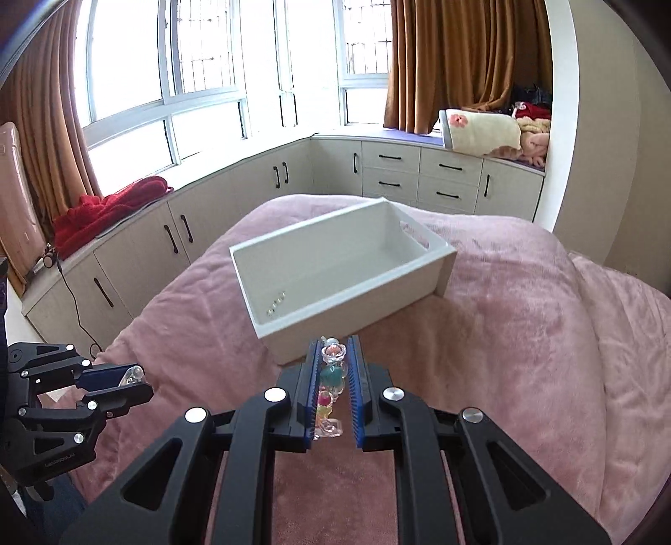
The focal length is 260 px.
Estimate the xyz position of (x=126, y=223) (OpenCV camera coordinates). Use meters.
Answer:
(-0.715, -0.190, 0.657)

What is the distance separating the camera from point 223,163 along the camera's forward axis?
1.05 metres

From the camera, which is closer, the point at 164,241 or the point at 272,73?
the point at 164,241

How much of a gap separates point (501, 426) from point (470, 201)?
1340 mm

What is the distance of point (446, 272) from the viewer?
14.34 inches

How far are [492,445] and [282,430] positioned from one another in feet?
0.20

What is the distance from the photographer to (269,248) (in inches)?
15.38

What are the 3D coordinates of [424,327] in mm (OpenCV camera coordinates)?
(129, 70, 352)

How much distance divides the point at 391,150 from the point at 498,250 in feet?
3.69

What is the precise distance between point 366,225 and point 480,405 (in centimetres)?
34.4

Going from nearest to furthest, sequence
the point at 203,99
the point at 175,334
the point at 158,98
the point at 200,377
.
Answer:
the point at 200,377
the point at 175,334
the point at 158,98
the point at 203,99

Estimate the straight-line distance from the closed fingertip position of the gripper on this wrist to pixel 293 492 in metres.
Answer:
0.21

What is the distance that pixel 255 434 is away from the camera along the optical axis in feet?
0.20

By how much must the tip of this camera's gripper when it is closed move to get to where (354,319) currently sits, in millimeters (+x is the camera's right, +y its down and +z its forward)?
(24, 18, 207)

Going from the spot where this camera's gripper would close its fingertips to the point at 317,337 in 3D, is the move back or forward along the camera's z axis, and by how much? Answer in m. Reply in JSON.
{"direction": "forward", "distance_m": 0.193}

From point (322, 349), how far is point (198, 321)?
0.35 metres

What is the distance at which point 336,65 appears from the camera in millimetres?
1545

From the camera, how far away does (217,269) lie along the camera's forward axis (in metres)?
0.49

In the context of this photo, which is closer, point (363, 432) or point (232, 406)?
point (363, 432)

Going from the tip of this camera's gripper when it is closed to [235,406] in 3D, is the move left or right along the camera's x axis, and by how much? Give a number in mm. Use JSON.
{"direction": "left", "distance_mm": 125}

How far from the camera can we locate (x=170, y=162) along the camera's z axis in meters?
1.28

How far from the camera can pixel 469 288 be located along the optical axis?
384 millimetres

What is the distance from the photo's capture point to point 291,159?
1.38 metres

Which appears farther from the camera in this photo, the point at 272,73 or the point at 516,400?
the point at 272,73

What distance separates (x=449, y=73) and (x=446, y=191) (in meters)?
0.89

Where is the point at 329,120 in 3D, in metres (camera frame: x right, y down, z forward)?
(-0.048, -1.382, 1.947)

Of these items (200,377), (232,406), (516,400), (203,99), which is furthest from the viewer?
(203,99)
